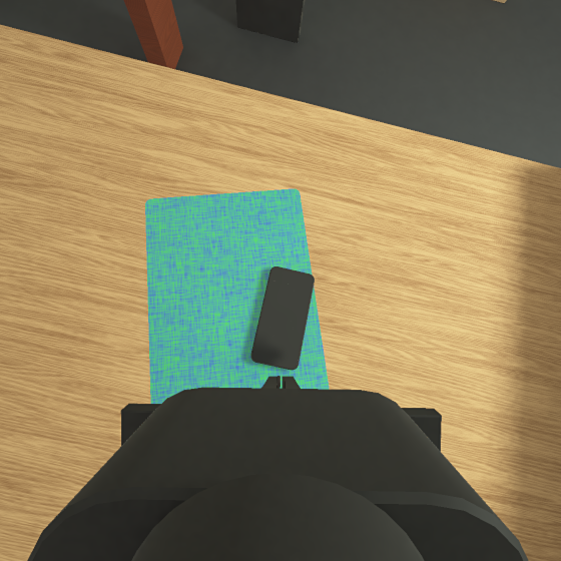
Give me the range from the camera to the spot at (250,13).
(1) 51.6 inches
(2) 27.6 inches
(1) 51.6 inches
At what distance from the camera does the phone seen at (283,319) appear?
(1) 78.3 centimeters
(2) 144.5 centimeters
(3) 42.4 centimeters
(3) 42.4 centimeters
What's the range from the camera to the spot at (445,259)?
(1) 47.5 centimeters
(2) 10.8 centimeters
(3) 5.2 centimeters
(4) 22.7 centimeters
(1) 47.5 centimeters
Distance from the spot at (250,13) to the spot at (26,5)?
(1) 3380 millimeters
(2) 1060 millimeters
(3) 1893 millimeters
(2) 1060 millimeters
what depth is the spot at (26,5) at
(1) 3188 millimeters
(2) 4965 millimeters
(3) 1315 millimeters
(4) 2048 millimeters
(3) 1315 millimeters
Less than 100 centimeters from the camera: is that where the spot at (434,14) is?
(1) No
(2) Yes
(1) No
